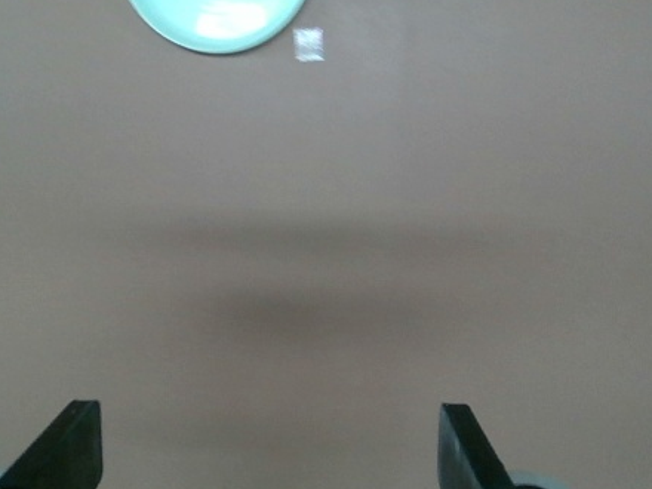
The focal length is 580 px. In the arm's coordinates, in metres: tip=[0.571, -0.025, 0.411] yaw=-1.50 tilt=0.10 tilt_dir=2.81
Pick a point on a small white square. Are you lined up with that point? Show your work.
Small white square: at (308, 37)
Going straight down, the gripper lands at: (314, 186)
Error right in the image ≈ -0.004 m
Error up in the image ≈ 0.145 m
Image right, in the arm's axes = (cos(yaw), sin(yaw)) = (cos(-1.50), sin(-1.50)) = (0.071, -0.997)
Image up, in the arm's axes = (-sin(yaw), cos(yaw)) = (0.997, 0.071)
Move = error right × image right + error up × image up = -0.004 × (0.071, -0.997) + 0.145 × (0.997, 0.071) = (0.144, 0.014) m
Target = tip + move = (0.571, -0.025) + (0.144, 0.014) = (0.715, -0.011) m
Length of the move = √(0.144² + 0.014²) = 0.145 m
Lined up (within 0.02 m)? 0.145 ≥ 0.02, so no
